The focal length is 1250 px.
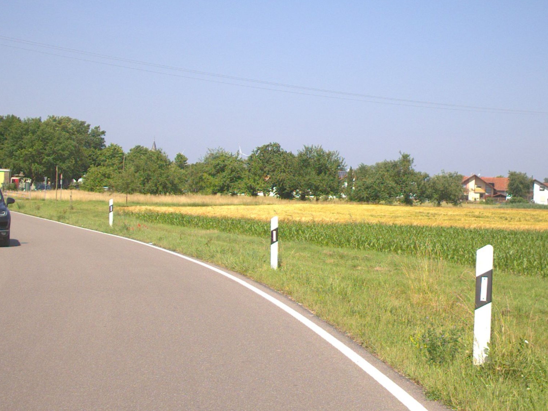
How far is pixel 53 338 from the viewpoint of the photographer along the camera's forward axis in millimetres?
12832

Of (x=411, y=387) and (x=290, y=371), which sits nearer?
(x=411, y=387)

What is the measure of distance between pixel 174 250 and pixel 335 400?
21.9m

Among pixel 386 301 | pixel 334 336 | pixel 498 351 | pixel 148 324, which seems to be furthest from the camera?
pixel 386 301

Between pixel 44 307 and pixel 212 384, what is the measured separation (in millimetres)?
7126

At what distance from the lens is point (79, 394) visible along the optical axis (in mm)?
9337

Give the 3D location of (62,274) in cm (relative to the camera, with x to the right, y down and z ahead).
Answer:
(-383, 123, 2266)

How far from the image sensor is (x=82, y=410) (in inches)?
339

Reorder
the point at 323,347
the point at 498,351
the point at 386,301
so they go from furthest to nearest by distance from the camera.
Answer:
1. the point at 386,301
2. the point at 323,347
3. the point at 498,351

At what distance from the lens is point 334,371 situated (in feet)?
33.8

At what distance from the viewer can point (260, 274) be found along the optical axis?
21.4 metres

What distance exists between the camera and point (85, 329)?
44.7ft

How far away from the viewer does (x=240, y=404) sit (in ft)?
28.4

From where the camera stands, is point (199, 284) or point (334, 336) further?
point (199, 284)

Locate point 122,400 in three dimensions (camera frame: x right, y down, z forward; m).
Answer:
(-1.08, 1.39, 8.93)

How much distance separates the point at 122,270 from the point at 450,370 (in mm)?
14170

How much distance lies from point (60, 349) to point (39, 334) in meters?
1.33

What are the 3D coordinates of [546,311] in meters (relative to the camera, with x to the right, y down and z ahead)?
(4.94, 1.91, 22.53)

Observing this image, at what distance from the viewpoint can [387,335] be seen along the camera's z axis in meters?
12.3

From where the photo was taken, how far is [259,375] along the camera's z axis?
33.3 ft

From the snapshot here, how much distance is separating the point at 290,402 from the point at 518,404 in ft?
5.48

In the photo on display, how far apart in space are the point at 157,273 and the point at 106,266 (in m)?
2.45

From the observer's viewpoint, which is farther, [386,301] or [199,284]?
[199,284]
